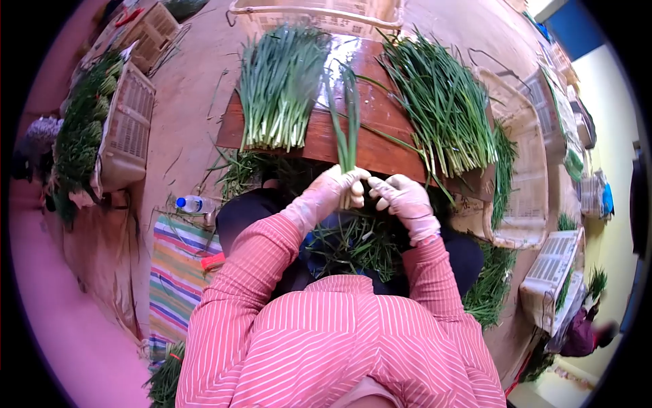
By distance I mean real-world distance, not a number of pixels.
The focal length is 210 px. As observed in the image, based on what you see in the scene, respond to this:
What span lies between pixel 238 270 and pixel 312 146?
315 mm

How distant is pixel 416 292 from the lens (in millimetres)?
326

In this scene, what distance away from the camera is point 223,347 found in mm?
164

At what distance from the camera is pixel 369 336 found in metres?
0.19

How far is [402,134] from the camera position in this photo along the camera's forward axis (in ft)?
1.51

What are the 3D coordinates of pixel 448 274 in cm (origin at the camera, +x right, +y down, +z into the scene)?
(20.1, 11.4, 29.3)

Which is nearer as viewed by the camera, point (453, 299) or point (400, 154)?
point (453, 299)

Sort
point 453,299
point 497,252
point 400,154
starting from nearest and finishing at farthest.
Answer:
point 453,299 → point 400,154 → point 497,252

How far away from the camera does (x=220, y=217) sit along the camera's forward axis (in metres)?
0.35

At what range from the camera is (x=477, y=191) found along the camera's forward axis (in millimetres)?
458

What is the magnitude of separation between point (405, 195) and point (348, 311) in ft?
0.66

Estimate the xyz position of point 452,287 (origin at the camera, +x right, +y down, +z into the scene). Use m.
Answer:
(0.210, 0.137, 0.288)

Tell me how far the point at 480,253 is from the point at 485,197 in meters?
0.17

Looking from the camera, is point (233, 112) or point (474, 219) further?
point (474, 219)

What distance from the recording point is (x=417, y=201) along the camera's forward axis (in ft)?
1.03

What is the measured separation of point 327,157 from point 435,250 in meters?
0.30

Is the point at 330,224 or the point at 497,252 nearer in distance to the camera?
the point at 330,224

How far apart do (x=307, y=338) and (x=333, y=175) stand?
262mm

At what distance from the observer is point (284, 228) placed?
31.5cm

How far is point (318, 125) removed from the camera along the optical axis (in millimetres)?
473

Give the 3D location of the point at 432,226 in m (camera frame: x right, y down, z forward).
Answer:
(0.164, 0.032, 0.299)

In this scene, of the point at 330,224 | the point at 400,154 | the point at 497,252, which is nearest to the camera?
the point at 400,154

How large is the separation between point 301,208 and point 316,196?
0.03 metres
